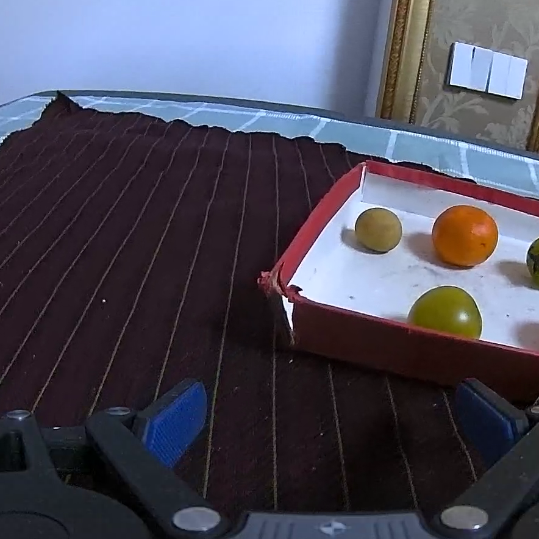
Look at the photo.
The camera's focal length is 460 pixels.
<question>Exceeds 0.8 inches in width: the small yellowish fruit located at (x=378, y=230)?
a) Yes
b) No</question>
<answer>a</answer>
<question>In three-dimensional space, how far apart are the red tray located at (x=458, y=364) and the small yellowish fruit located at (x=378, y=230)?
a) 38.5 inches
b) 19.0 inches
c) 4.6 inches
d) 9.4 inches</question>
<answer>c</answer>
